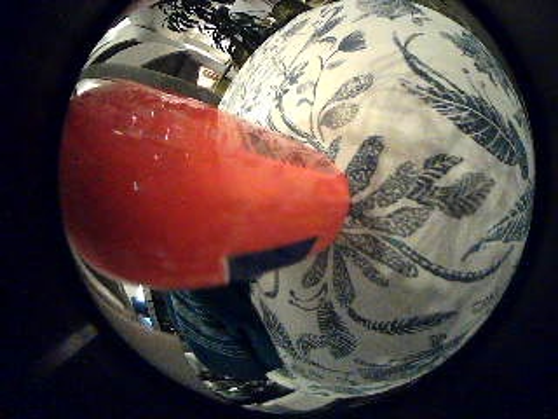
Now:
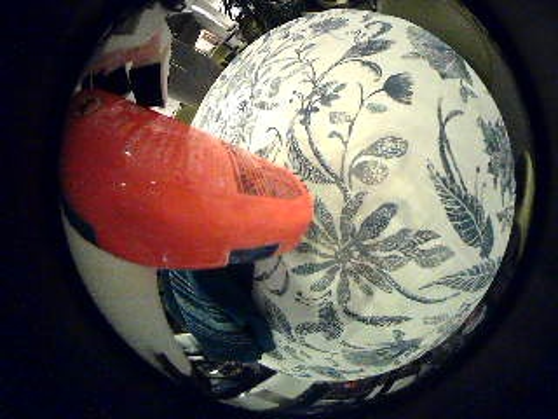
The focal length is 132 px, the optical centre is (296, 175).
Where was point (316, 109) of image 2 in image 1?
[286, 90]
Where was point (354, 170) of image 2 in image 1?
[323, 120]
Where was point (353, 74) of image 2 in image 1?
[313, 52]
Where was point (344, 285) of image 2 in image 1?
[341, 273]
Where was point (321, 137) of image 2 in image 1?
[291, 108]
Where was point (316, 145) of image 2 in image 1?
[288, 117]
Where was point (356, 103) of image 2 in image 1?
[318, 70]
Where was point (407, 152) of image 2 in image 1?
[373, 83]
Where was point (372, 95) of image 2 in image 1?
[329, 57]
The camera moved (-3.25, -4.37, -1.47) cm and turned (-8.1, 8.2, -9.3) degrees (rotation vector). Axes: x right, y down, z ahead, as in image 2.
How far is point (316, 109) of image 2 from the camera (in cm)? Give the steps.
Same point in image 1: (286, 90)
Lens distortion: too large to triangulate
Estimated depth ≈ 13.0 cm
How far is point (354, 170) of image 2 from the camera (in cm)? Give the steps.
Same point in image 1: (323, 120)
Lens distortion: small
Without the rotation = (323, 120) rotated by (8.1, -8.2, 9.3) degrees = (315, 102)
Shift in y = 102 - 170 = -68 px
Pixels from centre = 102 - 175 = -73 px
Depth = (focal length * move down - pixels from centre * move ahead) / shift = (132 * (-4.37) - (-73) * (-1.47)) / (-68) = (-576.84 - 107.31) / (-68) = -684.15 / (-68) = 10.1 cm
